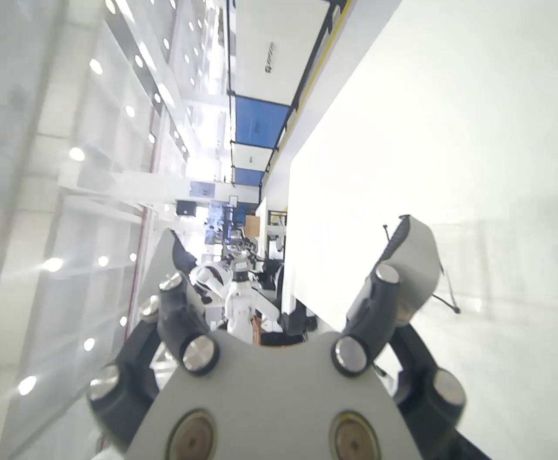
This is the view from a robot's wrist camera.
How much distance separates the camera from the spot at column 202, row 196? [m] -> It's roughly 5.183 m from the lens.
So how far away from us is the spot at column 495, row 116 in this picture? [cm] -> The depth is 19.3 cm.
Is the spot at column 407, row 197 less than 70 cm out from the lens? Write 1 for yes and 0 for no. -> 1
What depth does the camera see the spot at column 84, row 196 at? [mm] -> Depth: 3819 mm.
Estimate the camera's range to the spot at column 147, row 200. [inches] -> Estimated at 192.3 in.
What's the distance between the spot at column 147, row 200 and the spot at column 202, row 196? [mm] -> Best guess: 1326 mm.
